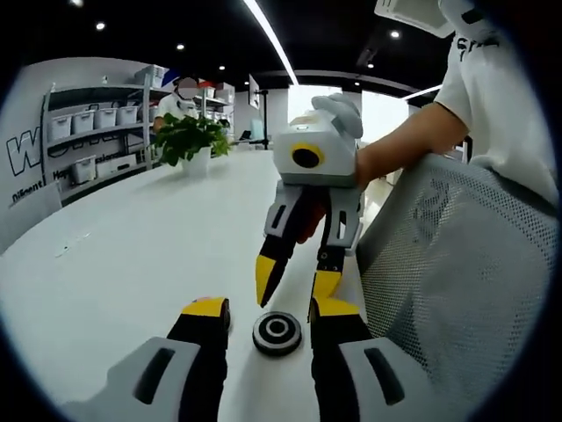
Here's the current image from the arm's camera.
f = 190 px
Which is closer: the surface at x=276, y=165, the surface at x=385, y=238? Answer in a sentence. It's the surface at x=276, y=165.
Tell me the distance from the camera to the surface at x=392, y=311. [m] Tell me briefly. About 0.161 m from the camera.
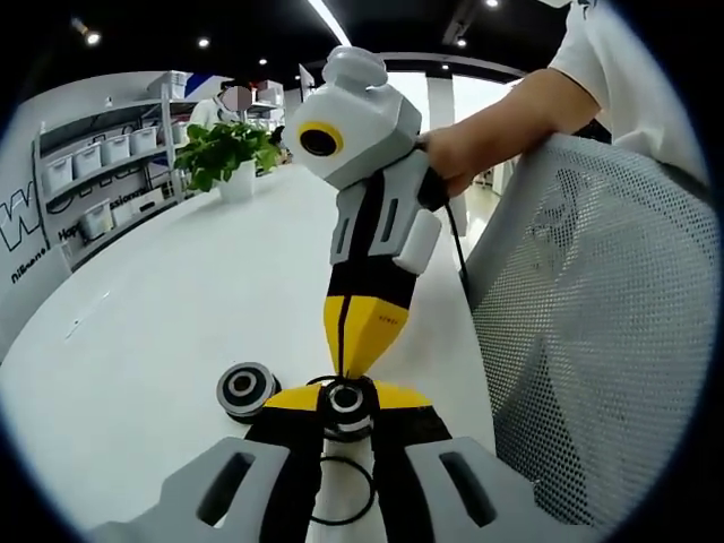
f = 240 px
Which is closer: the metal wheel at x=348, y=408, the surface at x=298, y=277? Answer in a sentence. It's the metal wheel at x=348, y=408.
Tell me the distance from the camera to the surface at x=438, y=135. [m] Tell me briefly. About 0.155 m from the camera.
